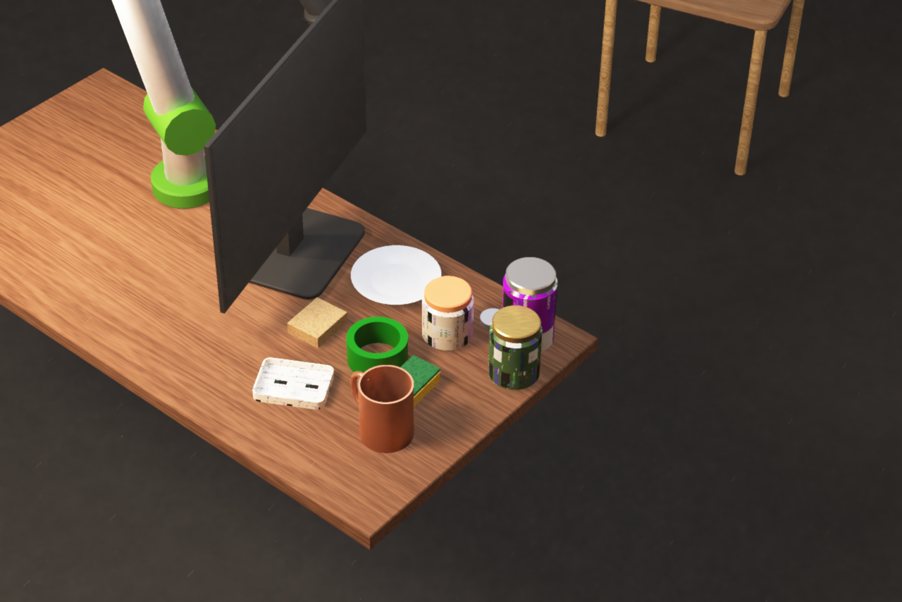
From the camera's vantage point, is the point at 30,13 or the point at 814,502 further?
the point at 30,13

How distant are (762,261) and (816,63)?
34.75 inches

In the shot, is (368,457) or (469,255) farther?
(469,255)

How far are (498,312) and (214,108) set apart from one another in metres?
2.06

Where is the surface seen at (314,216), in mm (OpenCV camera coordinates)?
(-246, -153, 3237)

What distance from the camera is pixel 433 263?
3.13 metres

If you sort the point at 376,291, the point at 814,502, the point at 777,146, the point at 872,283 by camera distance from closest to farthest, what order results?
the point at 376,291, the point at 814,502, the point at 872,283, the point at 777,146

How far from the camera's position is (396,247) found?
316.5 cm

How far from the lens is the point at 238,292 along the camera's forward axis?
2.96 m

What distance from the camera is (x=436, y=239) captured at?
435.9 cm

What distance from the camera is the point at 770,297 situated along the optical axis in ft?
13.82

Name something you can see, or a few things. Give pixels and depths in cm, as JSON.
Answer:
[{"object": "plate", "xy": [394, 274], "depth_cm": 312.9}, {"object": "box", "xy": [317, 322], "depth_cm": 300.4}]

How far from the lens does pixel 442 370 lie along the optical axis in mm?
2956

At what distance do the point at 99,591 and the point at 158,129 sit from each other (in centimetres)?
96.4

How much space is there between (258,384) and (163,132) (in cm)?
52.4

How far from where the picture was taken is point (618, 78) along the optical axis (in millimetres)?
4878

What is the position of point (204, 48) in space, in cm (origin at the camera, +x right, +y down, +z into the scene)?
(-68.0, -69.5, 496.1)

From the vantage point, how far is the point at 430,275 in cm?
311.6
